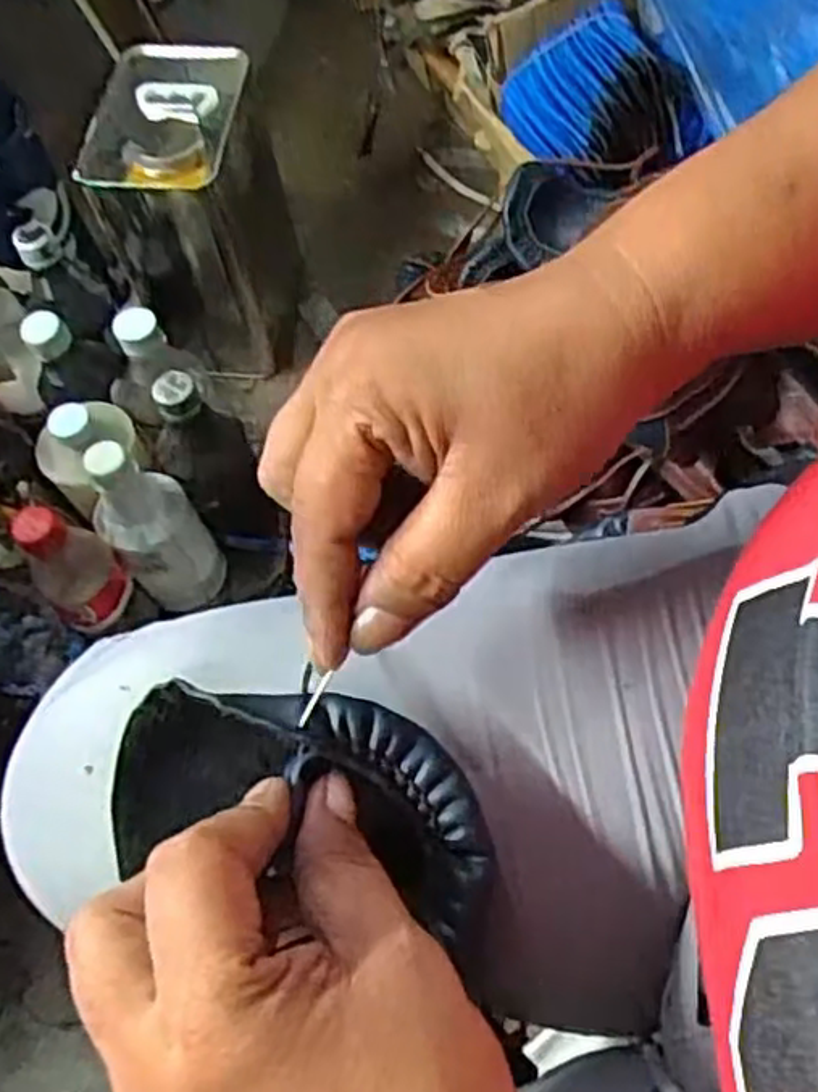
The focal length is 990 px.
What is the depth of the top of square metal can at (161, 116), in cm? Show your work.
Endpoints: (73, 179), (247, 54)
Physical size ≈ 16.6 cm
Apparent size = √((247 − 73)² + (179 − 54)²) = 214 px
Distance = focal length × physical size / apparent size = 990 × 16.6 / 214 = 76.8 cm
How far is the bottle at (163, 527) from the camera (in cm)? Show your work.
Endpoints: (90, 445), (213, 602)
Physical size ≈ 15.0 cm
Apparent size = √((213 − 90)² + (602 − 445)²) = 199 px
Distance = focal length × physical size / apparent size = 990 × 15.0 / 199 = 74.6 cm
